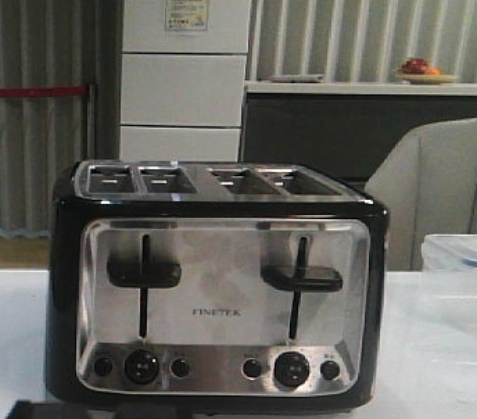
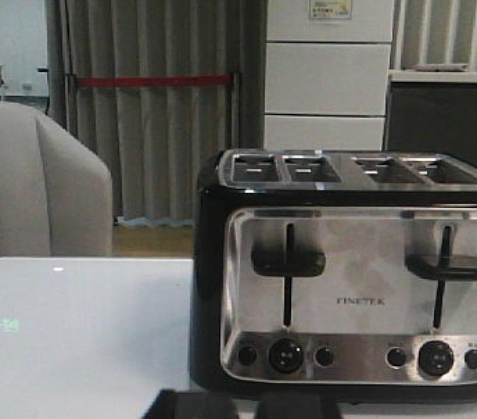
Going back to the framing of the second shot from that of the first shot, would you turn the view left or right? Left.
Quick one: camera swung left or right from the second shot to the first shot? Right.
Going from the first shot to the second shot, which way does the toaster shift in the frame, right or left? Right.
